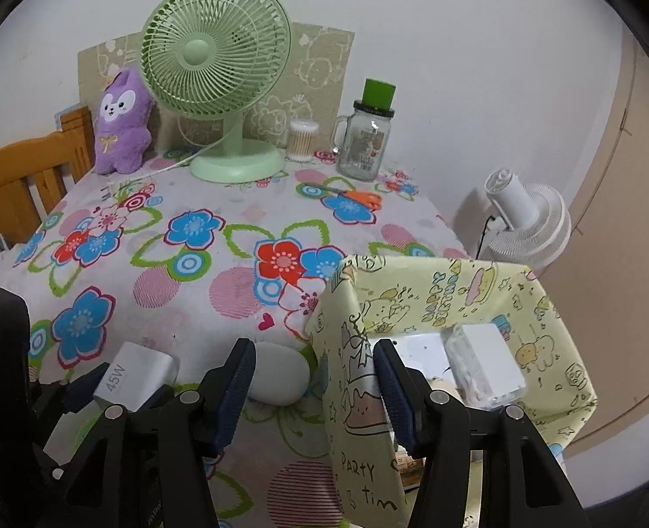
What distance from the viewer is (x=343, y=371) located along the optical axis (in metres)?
0.128

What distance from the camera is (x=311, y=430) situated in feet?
0.548

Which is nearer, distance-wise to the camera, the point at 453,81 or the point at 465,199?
the point at 453,81

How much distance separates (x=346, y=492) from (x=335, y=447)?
30 millimetres

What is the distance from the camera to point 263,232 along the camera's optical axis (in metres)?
0.316

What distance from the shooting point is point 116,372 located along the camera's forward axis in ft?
0.436

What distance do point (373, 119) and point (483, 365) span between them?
390 mm

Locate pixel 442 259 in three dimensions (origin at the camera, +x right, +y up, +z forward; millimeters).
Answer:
(82, 4, 174)

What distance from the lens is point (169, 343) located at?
191mm

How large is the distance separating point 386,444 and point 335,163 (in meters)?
0.503

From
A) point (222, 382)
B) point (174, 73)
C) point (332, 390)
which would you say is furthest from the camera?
point (174, 73)

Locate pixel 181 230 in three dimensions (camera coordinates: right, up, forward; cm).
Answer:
(-17.5, 4.3, 29.5)

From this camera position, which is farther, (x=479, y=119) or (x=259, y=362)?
(x=479, y=119)

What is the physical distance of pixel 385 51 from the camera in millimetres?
416

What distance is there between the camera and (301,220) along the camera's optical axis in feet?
1.136

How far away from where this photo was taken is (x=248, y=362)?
10.3 centimetres

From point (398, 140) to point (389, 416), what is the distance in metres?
0.618
